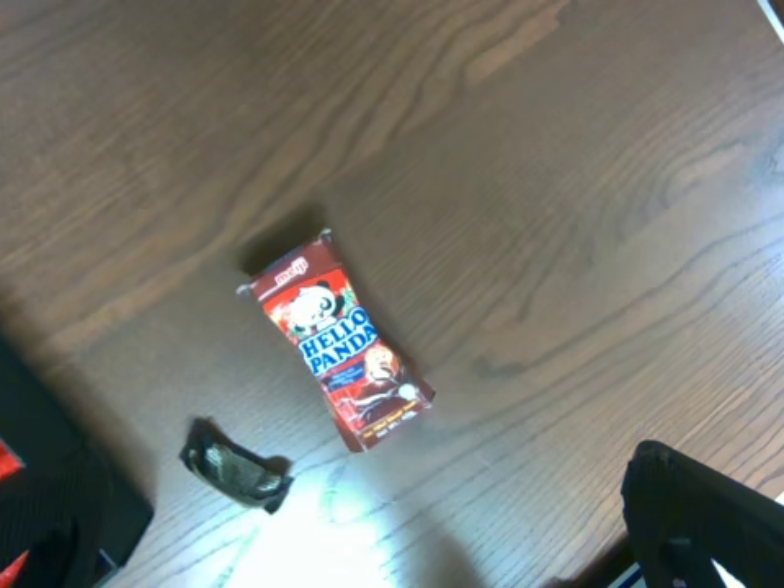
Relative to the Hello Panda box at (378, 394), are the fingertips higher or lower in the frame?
lower
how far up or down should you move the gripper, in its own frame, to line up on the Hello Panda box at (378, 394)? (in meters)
0.145 down
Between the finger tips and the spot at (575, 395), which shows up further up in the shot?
the spot at (575, 395)
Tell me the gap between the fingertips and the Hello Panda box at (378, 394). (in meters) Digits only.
0.272
